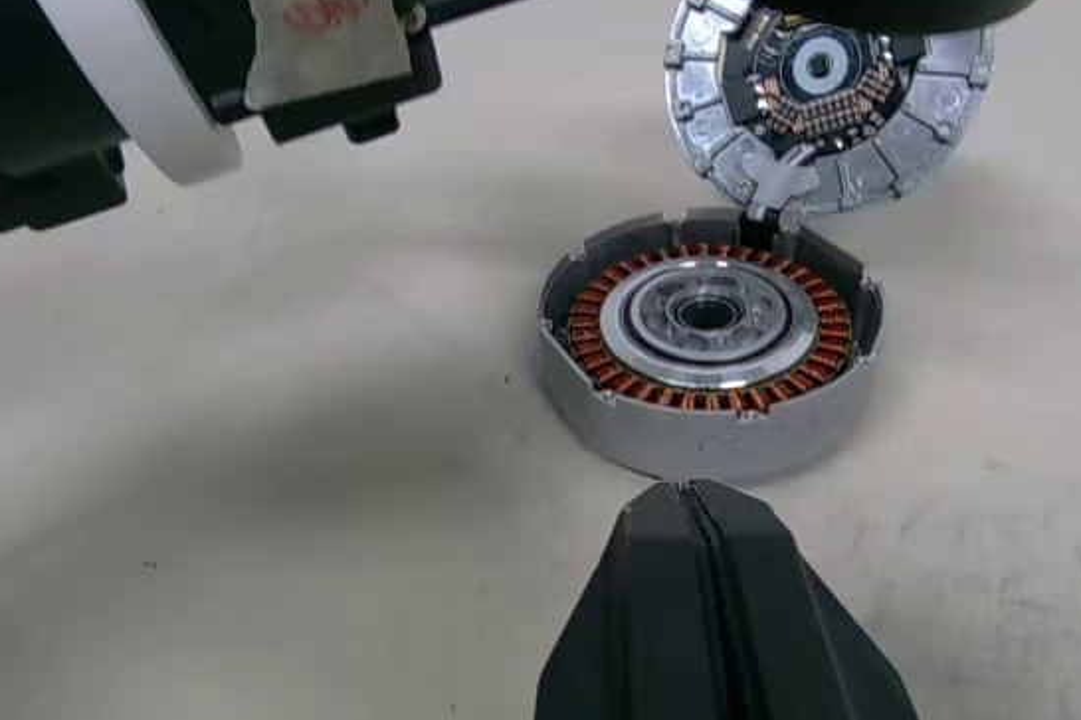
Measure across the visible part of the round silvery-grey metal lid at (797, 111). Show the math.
Real span ≈ 8.7 cm
Edges: (666, 88), (959, 140)
Apparent span = √((959 - 666)² + (140 - 88)²) = 298 px
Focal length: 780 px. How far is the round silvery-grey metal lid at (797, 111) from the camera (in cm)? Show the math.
Depth = focal length × real span / apparent span = 780 × 8.7 / 298 = 22.8 cm
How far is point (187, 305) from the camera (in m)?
0.28
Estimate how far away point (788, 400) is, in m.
0.18
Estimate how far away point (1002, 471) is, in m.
0.20
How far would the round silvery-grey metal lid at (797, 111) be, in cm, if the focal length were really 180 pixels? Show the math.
Depth = focal length × real span / apparent span = 180 × 8.7 / 298 = 5.3 cm
